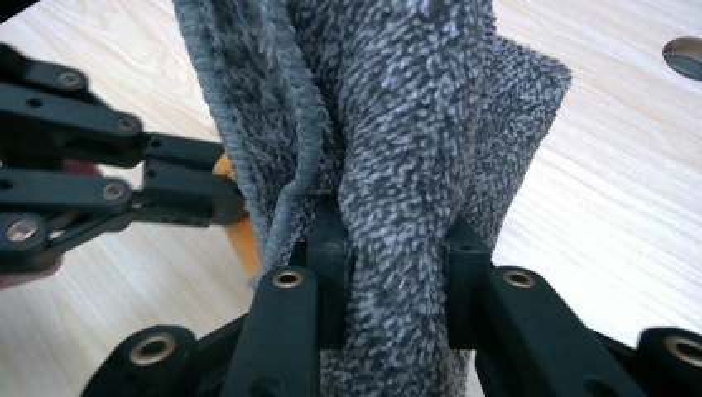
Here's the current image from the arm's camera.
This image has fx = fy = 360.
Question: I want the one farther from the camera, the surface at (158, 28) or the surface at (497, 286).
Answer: the surface at (158, 28)

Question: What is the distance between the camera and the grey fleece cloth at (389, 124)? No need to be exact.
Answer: 7 centimeters

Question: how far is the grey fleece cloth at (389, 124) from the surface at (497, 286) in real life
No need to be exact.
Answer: 4 centimeters

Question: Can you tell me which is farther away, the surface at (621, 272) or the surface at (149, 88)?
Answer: the surface at (149, 88)

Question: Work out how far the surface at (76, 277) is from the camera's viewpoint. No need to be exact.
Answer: 24 centimeters

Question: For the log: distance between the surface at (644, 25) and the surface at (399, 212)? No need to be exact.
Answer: 38 centimeters

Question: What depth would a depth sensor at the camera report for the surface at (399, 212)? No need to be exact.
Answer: 7 centimeters

